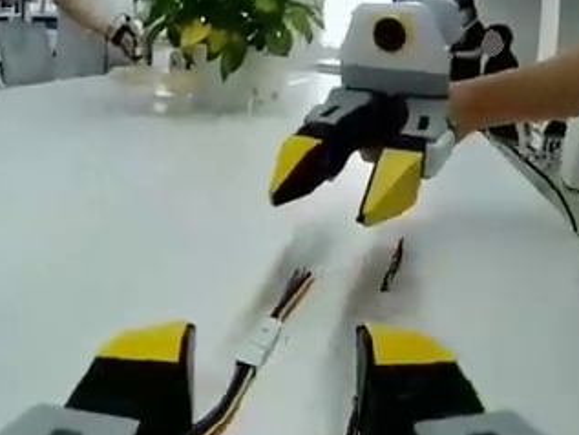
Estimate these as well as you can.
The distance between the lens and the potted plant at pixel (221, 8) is 609 mm.
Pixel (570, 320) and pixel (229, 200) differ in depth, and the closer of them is pixel (570, 320).
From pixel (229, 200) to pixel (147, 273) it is 136 mm.
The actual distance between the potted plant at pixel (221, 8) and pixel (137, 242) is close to 518 mm.
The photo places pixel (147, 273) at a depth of 237 mm.
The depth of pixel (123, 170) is 392 mm.
